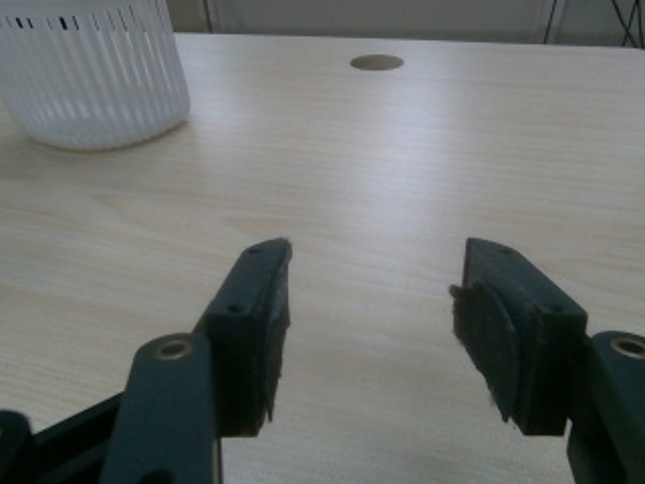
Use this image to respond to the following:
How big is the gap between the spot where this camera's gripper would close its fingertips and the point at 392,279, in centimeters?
7.2

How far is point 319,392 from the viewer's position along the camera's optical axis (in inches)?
5.63

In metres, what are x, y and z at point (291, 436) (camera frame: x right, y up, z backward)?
(-0.009, -0.059, -0.132)

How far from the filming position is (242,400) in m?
0.072

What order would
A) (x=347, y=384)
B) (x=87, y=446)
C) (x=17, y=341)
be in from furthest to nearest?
(x=17, y=341) > (x=347, y=384) > (x=87, y=446)

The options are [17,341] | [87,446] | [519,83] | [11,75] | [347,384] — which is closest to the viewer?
[87,446]

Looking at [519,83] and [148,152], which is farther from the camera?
[519,83]

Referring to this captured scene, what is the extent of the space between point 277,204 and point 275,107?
0.422 feet

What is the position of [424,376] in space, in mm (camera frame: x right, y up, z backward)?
(34, -45, -146)

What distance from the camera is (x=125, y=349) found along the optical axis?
16.1 centimetres

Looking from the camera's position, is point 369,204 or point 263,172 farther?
point 263,172

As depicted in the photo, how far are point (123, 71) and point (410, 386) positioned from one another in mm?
238

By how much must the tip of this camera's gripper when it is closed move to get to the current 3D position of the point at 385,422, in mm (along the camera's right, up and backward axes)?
(7, -49, -22)

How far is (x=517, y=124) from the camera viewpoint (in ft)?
0.941

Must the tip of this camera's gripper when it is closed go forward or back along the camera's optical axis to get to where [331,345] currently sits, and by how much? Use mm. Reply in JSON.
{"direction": "forward", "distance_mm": 45}

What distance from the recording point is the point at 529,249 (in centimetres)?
19.2

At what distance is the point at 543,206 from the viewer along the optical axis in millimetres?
215

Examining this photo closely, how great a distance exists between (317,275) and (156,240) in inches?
3.21

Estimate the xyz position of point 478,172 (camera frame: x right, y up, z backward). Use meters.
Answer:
(0.088, 0.039, -0.243)

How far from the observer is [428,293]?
6.87 inches

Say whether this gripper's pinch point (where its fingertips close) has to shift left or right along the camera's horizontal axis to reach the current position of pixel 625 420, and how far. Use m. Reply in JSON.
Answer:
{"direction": "right", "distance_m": 0.026}

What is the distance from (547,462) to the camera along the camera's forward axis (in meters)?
0.121

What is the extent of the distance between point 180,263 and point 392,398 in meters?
0.110

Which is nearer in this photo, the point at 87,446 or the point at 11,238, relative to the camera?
the point at 87,446

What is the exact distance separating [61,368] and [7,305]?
0.048 metres

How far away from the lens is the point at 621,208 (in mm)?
210

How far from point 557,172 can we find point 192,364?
0.237 m
